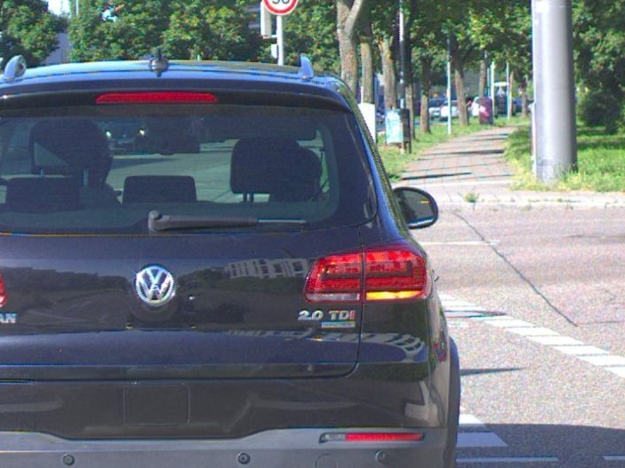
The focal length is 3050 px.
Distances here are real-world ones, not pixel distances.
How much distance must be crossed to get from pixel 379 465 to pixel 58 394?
3.04ft

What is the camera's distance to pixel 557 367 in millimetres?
17268

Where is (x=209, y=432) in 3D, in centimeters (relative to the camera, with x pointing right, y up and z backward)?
(-29, -56, -869)

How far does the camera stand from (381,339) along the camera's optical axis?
868 cm

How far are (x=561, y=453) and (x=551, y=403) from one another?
1.97 m

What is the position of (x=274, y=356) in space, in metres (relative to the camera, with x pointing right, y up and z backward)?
(-0.11, -0.34, -8.60)

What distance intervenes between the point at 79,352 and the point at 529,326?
11.6 metres

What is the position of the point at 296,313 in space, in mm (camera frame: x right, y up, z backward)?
(-46, -222, -8554)

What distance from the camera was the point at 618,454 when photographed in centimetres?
1327

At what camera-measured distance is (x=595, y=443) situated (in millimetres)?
13628

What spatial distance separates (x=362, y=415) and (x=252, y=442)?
13.2 inches

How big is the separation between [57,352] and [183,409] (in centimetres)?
39

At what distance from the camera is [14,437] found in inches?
335

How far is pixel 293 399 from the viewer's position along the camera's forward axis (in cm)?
844

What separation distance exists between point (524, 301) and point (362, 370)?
46.8ft

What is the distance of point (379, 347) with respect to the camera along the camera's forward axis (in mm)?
8530

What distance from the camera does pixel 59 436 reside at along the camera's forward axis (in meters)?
8.44

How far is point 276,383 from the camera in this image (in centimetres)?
851
